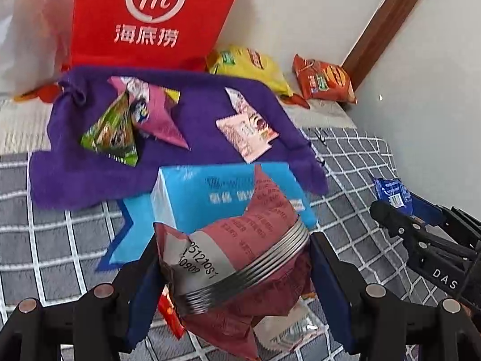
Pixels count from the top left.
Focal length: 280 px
(1) Please compute the straight-line distance between the purple cloth @ (68,176) and the pink snack packet @ (237,127).
a: 49.3 cm
b: 24.1 cm
Solution: b
(2) To pick up the pink snack packet @ (237,127), how wide is it across?
a: 4.3 cm
b: 2.4 cm
c: 1.3 cm
Solution: a
